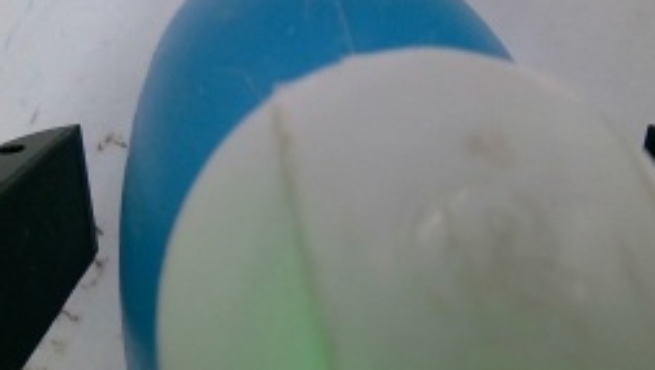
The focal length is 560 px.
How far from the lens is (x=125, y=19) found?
226 mm

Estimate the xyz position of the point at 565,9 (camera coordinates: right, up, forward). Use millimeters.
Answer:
(104, 77, 243)

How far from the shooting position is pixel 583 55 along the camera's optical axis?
241mm

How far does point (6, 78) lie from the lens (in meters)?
0.219

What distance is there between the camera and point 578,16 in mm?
243

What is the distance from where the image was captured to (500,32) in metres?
0.239

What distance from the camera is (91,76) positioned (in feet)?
0.727

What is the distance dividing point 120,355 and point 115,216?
51 mm

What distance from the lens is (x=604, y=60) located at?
9.49 inches

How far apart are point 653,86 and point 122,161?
0.224 metres

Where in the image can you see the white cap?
(433, 257)

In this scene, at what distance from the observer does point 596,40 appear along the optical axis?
24.2cm

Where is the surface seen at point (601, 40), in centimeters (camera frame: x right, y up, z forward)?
(11.9, 6.3, 24.2)
